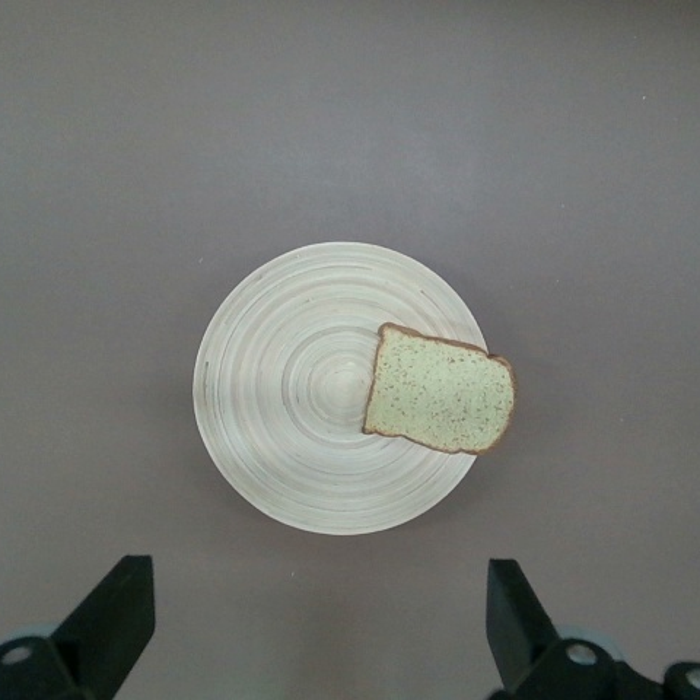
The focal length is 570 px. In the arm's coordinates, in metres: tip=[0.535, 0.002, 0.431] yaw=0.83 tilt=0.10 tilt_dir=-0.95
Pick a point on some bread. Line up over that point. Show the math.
Bread: pixel (438, 390)
Going straight down, the gripper lands at: (357, 342)
Gap right in the picture: about 0.079 m
Gap up in the picture: about -0.043 m
Picture right, in the arm's axes = (cos(yaw), sin(yaw)) = (cos(0.83), sin(0.83)) = (0.675, 0.738)
Picture up, in the arm's axes = (-sin(yaw), cos(yaw)) = (-0.738, 0.675)
Move = gap right * picture right + gap up * picture up = 0.079 * (0.675, 0.738) + (-0.043) * (-0.738, 0.675) = (0.085, 0.029) m
New position = tip + move = (0.535, 0.002) + (0.085, 0.029) = (0.620, 0.031) m
Distance to move = sqrt(0.085^2 + 0.029^2) = 0.090 m
Lined up before moving (within 0.02 m)? 0.090 >= 0.02, so no
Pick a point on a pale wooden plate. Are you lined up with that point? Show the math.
Pale wooden plate: pixel (290, 394)
Going straight down, the gripper lands at: (357, 342)
Gap right in the picture: about -0.071 m
Gap up in the picture: about -0.054 m
Picture right, in the arm's axes = (cos(yaw), sin(yaw)) = (cos(0.83), sin(0.83)) = (0.675, 0.738)
Picture up, in the arm's axes = (-sin(yaw), cos(yaw)) = (-0.738, 0.675)
Move = gap right * picture right + gap up * picture up = -0.071 * (0.675, 0.738) + (-0.054) * (-0.738, 0.675) = (-0.008, -0.089) m
New position = tip + move = (0.535, 0.002) + (-0.008, -0.089) = (0.527, -0.087) m
Distance to move = sqrt((-0.008)^2 + (-0.089)^2) = 0.089 m
Lined up (within 0.02 m)? 0.089 >= 0.02, so no
